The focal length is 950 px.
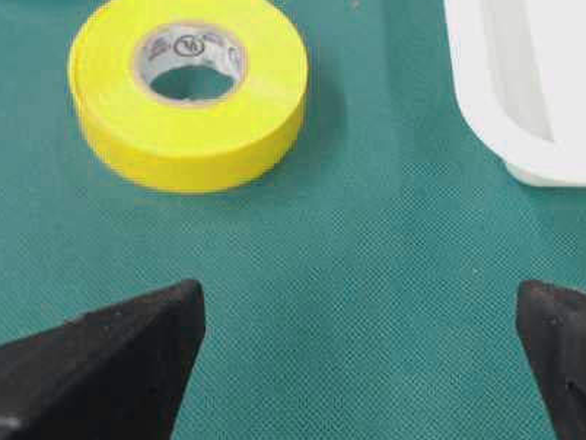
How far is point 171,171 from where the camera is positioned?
28.5 cm

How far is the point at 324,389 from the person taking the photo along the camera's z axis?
260 mm

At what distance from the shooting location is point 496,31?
0.34m

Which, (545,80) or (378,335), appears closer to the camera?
(378,335)

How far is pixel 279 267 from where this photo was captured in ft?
0.92

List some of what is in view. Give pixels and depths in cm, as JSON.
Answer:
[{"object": "yellow roll", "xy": [112, 69], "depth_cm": 29.6}]

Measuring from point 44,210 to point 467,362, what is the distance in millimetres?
134

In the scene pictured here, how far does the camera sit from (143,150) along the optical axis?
281 mm

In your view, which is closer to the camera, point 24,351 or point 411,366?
point 24,351

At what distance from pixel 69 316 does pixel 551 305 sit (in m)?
0.17

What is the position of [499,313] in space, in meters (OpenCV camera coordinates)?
(0.061, 0.028, 0.275)

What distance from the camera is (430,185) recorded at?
0.30 meters

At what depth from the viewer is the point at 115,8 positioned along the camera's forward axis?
31.0cm

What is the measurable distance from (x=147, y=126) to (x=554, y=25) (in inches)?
6.07

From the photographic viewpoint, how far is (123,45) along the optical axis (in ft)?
0.99

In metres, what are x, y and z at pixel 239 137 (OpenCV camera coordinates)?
(-0.016, -0.024, 0.284)

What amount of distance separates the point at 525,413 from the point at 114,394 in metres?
0.17

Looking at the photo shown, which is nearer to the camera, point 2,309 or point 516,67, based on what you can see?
point 2,309
